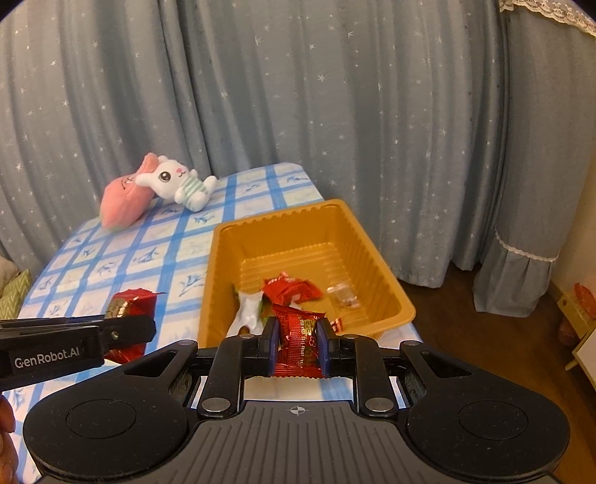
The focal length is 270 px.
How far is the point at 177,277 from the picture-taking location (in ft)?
1.499

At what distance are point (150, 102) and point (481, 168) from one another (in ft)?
4.196

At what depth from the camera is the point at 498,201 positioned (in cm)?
104.1

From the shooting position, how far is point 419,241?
1.188 metres

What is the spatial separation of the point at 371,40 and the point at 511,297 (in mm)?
1228

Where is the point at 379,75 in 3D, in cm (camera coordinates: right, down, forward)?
(28.9, -64.4, 80.0)

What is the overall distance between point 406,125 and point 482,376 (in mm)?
1064

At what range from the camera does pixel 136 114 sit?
2.449 feet

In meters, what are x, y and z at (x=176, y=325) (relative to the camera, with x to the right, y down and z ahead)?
(-0.172, 0.097, 0.367)

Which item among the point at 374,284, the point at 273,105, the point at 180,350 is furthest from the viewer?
the point at 273,105

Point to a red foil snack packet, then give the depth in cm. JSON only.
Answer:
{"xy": [300, 337], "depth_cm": 13.0}

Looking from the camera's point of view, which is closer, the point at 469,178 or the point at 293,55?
the point at 293,55

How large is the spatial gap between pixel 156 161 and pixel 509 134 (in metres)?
1.242

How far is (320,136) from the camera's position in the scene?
0.863m

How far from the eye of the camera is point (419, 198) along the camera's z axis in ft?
3.545

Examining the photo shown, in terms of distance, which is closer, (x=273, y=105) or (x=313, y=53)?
(x=313, y=53)

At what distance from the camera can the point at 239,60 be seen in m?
0.687

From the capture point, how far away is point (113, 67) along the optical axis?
0.603 meters
